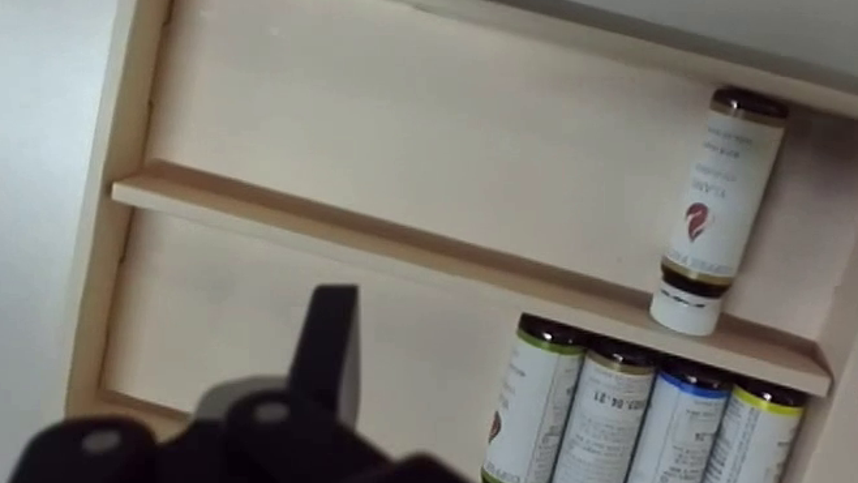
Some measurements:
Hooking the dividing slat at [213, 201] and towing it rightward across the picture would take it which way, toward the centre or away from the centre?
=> Toward the centre
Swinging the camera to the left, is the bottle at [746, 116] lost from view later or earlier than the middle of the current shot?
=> Earlier
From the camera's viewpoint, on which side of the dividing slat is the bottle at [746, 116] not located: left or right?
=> Left
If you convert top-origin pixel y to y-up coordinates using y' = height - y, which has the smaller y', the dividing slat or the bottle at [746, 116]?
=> The dividing slat
